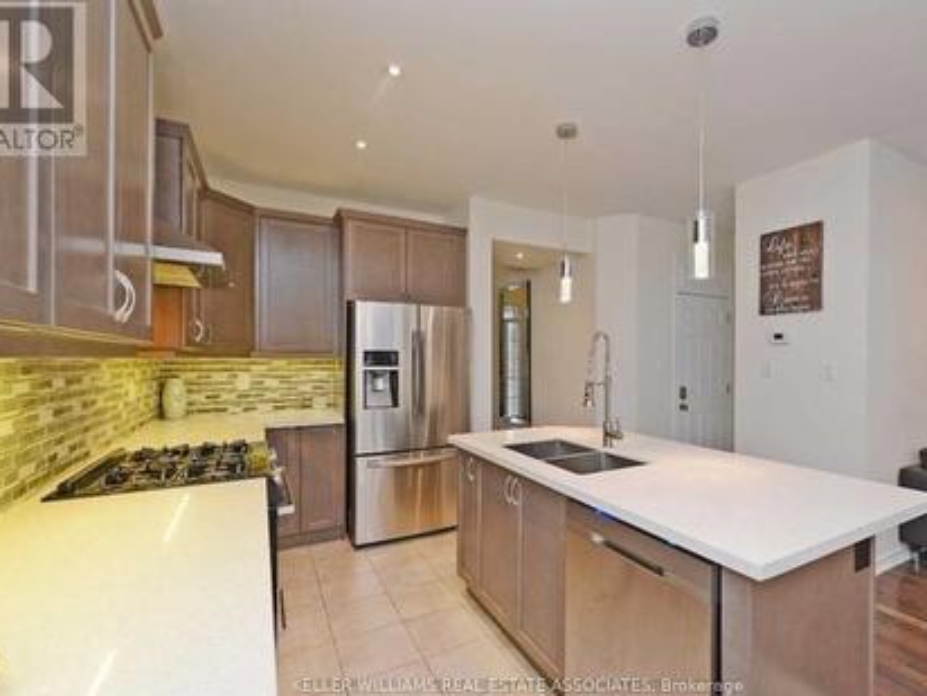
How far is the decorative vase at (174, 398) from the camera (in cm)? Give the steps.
Edge pixels: (174, 377), (174, 419)
Physical size ≈ 29.8 cm
Size in pixels = 419 - 377 = 42 px
Focal length ≈ 470 px
Distance = focal length · physical size / size in pixels = 470 · 29.8 / 42 = 333.5 cm
